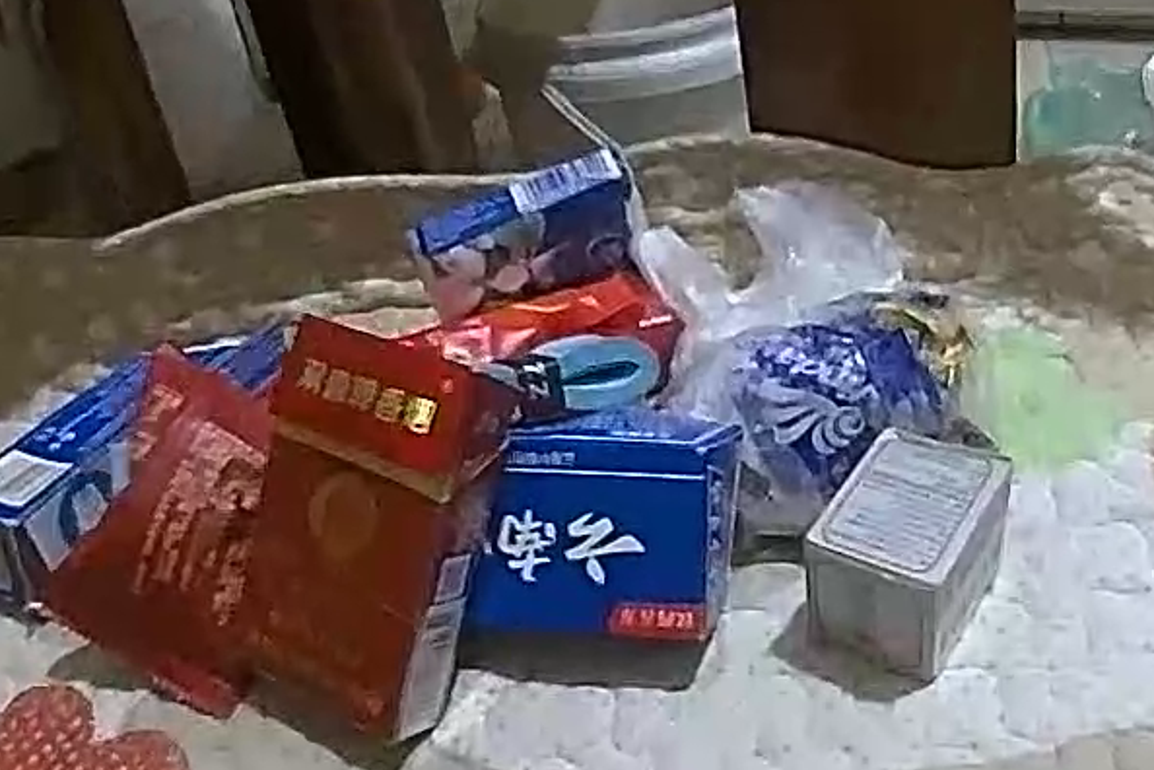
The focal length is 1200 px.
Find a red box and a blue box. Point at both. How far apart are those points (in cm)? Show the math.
Red box: at (370, 504), depth ≈ 26.8 cm
Blue box: at (609, 522), depth ≈ 28.0 cm
Difference across the image ≈ 5.5 cm
Depth difference = 28.0 - 26.8 = 1.2 cm
Distance = √(difference across the image² + depth difference²) = √(5.5² + 1.2²) = 5.6 cm
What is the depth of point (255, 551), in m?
0.286
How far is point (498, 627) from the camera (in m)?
0.290
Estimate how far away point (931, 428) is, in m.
0.311
